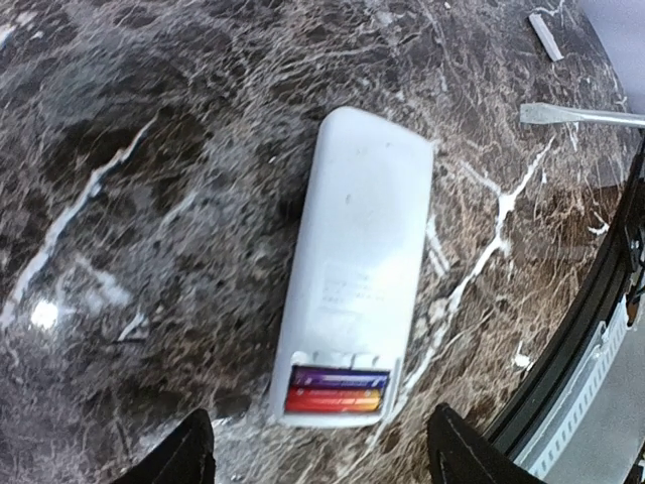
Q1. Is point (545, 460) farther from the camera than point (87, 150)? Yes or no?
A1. Yes.

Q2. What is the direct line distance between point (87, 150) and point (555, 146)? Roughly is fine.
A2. Roughly 30 cm in a straight line.

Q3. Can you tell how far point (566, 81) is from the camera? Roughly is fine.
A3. About 24 cm from the camera.

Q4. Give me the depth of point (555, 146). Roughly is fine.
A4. 22 cm from the camera.

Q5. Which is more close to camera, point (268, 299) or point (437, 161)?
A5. The nearer one is point (268, 299).

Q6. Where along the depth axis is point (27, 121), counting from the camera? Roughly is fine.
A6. Around 10 cm.

